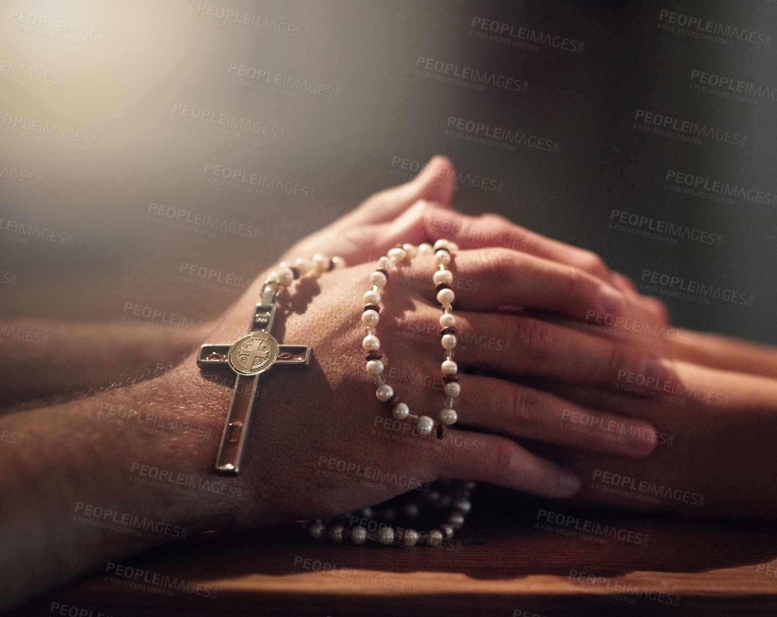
Could a parallel gripper set to 2 cm close around the cross pendant? Reply YES or NO. NO.
Now find how far the cross pendant @ column 248, row 375 is from the rosary @ column 278, row 353. Use centimetres. Roughly 1.1 cm.
What does the rosary measure across? Use centimetres. Roughly 9.9 cm.
The cross pendant: how long? Use centimetres. Roughly 5.9 cm.
